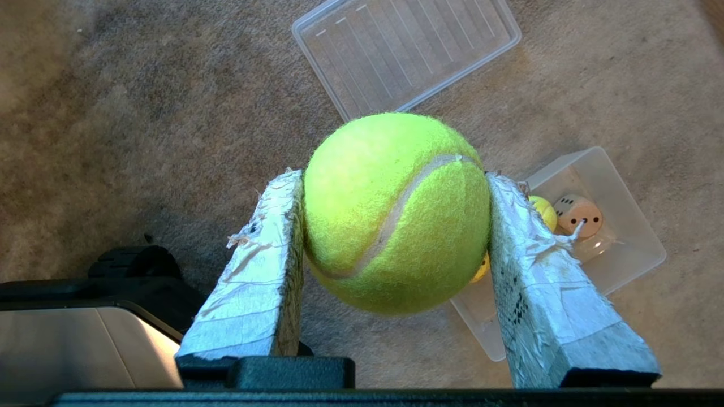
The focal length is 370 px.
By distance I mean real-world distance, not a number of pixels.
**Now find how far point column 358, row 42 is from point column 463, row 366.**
Looks like 513 millimeters.

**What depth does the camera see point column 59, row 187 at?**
Point column 59, row 187 sits about 549 millimeters away.

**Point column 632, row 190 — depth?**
Depth: 522 millimeters.

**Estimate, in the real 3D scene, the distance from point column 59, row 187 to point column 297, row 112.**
About 387 millimeters.

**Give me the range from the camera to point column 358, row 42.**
Around 507 millimeters.

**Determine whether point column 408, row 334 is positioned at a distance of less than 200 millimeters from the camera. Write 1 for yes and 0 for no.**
0

